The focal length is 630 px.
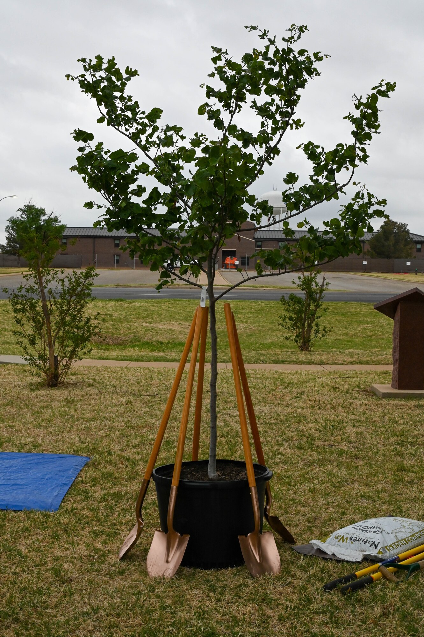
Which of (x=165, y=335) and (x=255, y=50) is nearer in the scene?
(x=255, y=50)

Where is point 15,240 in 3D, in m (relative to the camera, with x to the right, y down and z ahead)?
(-20.92, -8.25, 67.50)

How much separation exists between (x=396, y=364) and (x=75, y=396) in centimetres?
427

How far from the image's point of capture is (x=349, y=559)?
358cm

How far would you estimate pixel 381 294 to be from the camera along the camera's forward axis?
27.6 m

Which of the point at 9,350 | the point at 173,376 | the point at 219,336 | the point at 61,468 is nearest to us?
the point at 61,468

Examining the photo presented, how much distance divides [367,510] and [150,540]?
5.01 ft

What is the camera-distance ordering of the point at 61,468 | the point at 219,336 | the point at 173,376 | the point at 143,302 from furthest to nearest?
the point at 143,302, the point at 219,336, the point at 173,376, the point at 61,468

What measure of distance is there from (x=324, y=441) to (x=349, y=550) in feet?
8.87

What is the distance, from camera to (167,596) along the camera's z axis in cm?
317

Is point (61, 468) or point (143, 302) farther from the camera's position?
point (143, 302)

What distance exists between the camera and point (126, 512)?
4422mm

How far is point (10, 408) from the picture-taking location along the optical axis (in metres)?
7.48

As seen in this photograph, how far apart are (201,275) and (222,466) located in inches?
1421

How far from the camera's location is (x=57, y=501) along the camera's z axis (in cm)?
452

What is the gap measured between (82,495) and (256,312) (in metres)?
14.4

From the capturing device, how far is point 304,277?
1223cm

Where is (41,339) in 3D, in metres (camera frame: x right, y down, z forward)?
(-2.37, 0.29, 8.82)

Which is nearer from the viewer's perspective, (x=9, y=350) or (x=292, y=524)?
(x=292, y=524)

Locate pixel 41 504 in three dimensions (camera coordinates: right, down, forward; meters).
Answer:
(-1.20, 1.31, 4.46)

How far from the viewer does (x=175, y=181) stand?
3.61 m

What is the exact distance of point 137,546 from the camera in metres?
3.92

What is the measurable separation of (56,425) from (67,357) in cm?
234
